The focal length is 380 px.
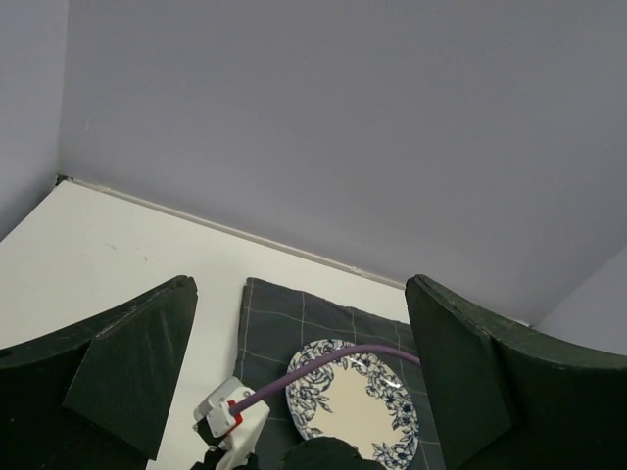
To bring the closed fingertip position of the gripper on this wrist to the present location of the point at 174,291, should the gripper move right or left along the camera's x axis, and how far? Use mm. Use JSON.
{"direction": "left", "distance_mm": 42}

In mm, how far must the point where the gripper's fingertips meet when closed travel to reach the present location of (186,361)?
416

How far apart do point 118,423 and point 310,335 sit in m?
0.549

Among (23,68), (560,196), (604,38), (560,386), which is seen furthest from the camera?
(560,196)

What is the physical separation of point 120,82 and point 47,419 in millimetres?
681

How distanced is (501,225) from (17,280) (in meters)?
0.864

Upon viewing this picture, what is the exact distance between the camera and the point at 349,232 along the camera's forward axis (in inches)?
32.43

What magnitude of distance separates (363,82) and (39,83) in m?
0.487

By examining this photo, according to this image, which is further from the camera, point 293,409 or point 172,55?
point 172,55

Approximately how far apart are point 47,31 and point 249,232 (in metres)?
0.456

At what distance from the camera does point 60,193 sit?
25.44 inches

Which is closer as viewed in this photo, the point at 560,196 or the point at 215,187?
the point at 215,187

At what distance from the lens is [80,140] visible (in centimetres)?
67.5

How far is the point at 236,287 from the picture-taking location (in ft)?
2.147

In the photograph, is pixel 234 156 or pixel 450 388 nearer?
pixel 450 388

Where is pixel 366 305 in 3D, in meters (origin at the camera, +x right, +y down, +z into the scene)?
(0.102, 0.130, 0.773)

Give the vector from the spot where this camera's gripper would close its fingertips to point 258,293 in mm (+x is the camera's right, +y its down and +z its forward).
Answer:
(-93, 73, 504)

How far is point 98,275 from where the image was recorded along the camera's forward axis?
0.550 meters

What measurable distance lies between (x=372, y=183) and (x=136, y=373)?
68.8 cm

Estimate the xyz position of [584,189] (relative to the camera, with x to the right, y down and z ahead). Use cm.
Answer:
(55.5, -10.6, 78.5)

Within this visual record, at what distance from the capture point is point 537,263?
0.905 metres

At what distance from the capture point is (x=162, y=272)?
23.88 inches

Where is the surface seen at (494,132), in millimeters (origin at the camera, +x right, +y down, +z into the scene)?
(328, -199, 703)

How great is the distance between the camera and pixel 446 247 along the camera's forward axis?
0.861 m

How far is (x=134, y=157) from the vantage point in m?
0.699

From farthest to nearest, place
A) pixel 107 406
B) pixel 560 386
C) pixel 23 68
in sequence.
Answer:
pixel 23 68 > pixel 107 406 > pixel 560 386

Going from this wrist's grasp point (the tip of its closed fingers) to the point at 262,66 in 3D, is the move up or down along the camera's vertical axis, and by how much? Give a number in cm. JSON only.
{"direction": "up", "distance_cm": 29.9}
